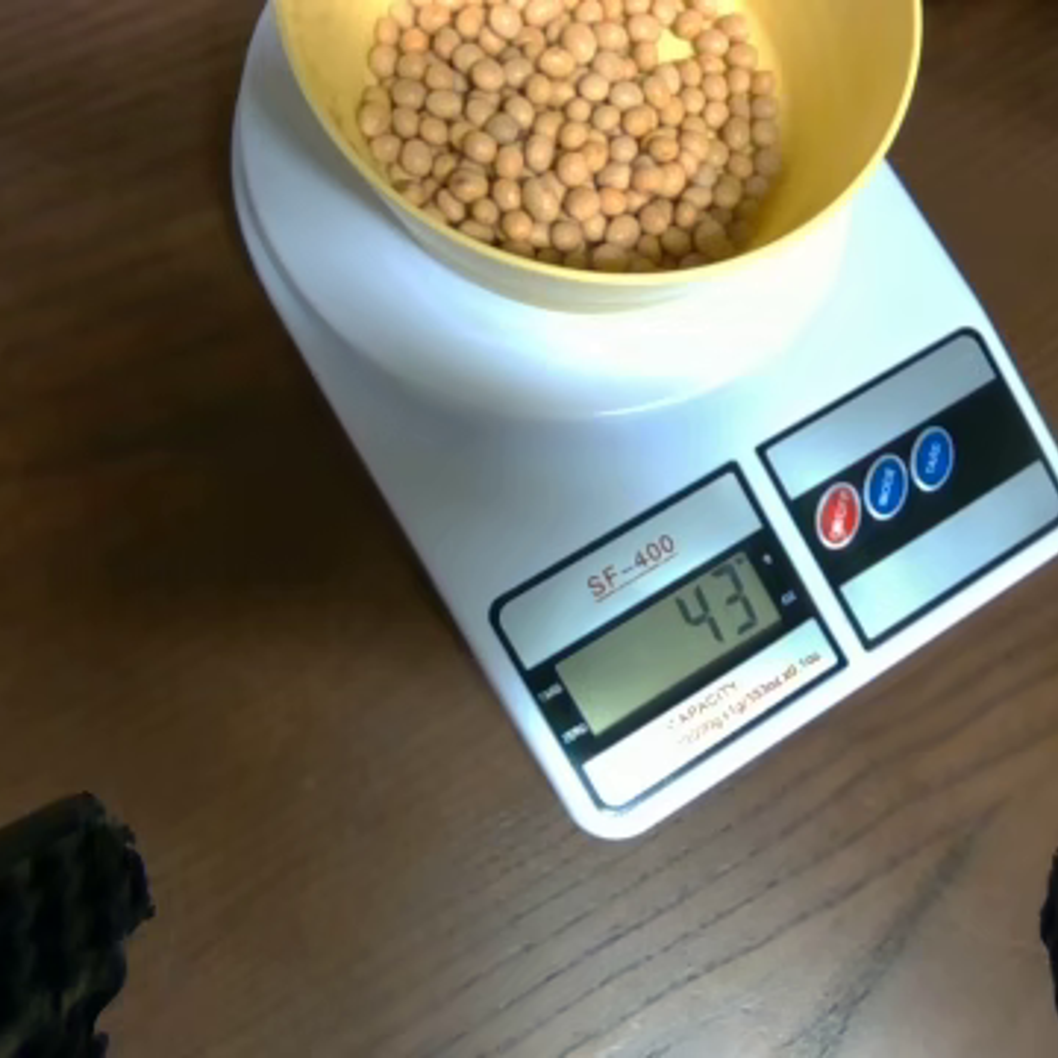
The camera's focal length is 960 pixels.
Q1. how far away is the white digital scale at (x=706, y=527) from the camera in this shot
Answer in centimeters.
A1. 22.1

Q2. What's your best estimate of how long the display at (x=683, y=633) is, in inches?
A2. 2.0

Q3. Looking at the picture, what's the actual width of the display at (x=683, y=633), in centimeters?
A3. 1.8

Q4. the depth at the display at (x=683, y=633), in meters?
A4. 0.220

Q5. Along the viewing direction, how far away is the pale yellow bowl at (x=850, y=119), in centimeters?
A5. 19.0

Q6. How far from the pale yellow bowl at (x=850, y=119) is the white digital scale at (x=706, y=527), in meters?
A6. 0.091

